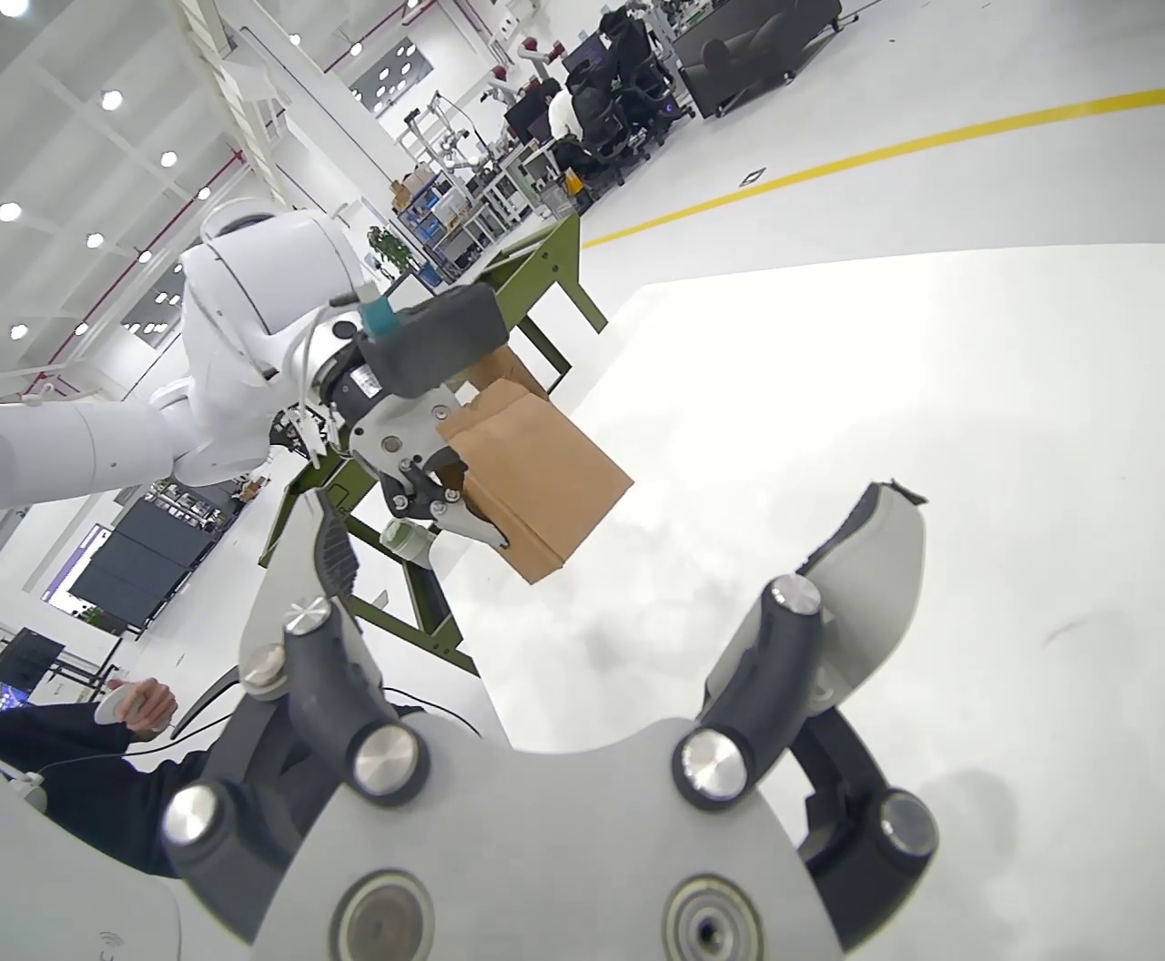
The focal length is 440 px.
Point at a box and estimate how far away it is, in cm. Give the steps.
Position in the image: (540, 479)
Edge pixels: (458, 409), (585, 537)
Apparent span = √((585 − 458)² + (537 − 409)²) = 180 px
True span ≈ 11.4 cm
Distance from the camera = focal length × true span ÷ apparent span = 440 × 11.4 ÷ 180 = 27.9 cm
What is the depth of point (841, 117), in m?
2.18
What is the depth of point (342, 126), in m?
4.39
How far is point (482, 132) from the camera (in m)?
5.34
